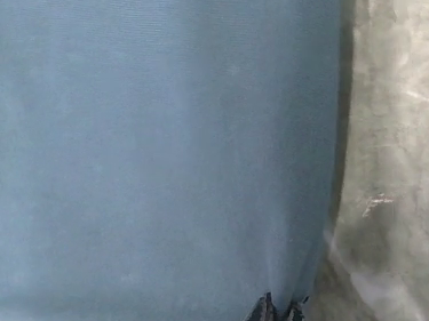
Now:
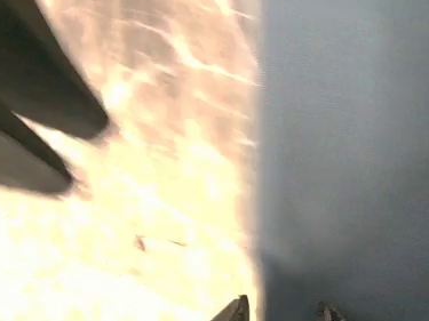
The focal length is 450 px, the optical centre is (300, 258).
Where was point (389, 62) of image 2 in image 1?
out of view
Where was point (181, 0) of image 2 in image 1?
out of view
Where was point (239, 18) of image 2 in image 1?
out of view
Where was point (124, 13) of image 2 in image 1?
out of view
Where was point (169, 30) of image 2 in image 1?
out of view
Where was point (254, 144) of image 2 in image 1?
out of view
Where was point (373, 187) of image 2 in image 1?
out of view
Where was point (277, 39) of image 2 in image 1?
out of view
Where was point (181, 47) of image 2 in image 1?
out of view
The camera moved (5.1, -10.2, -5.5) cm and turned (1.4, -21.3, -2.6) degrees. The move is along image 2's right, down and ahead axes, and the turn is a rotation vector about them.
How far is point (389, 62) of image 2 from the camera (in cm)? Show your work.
Same point in image 1: out of view, so can't triangulate
Depth: about 15.5 cm
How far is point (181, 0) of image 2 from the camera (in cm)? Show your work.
Same point in image 1: out of view, so can't triangulate
Depth: about 21.9 cm
